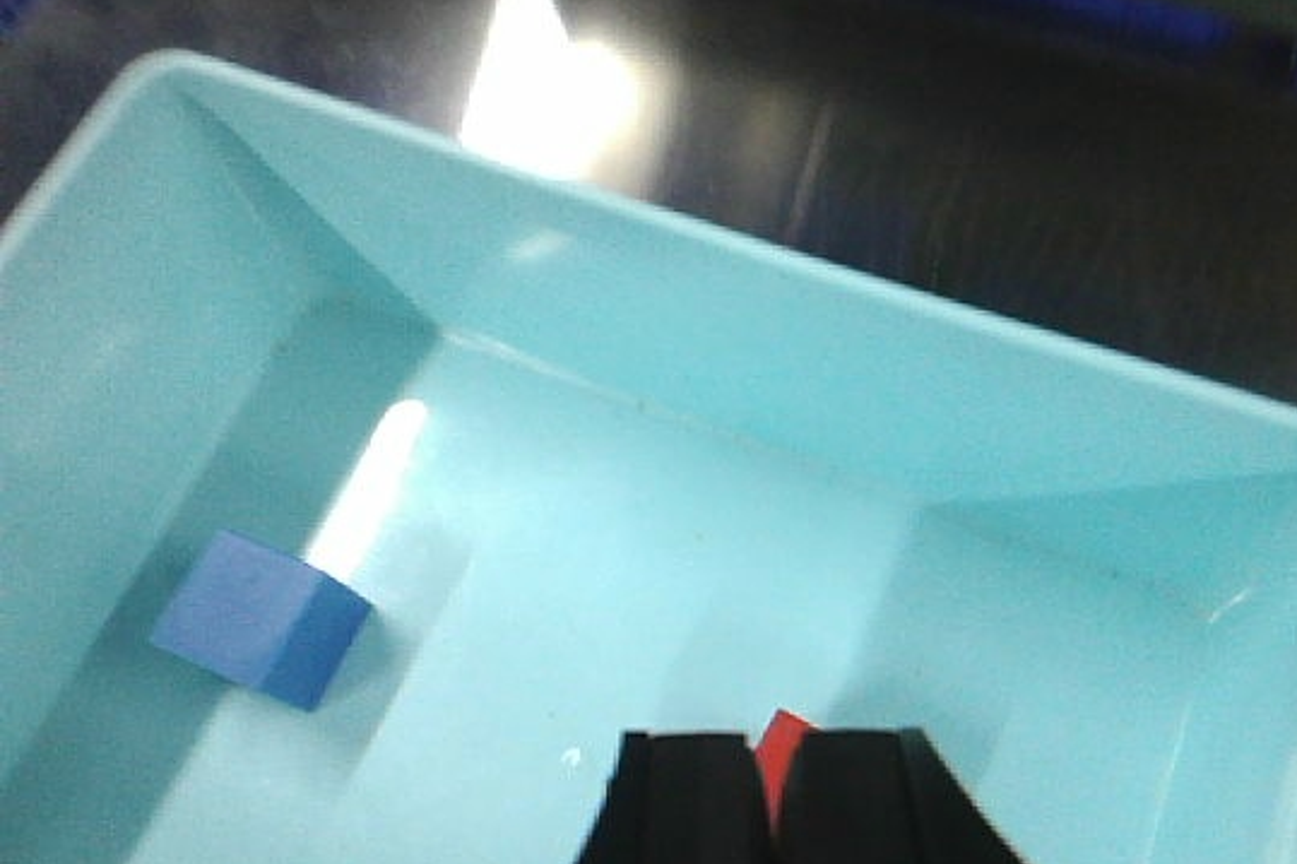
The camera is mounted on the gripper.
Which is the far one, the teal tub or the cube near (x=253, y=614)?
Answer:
teal tub
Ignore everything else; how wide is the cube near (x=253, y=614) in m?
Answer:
0.046
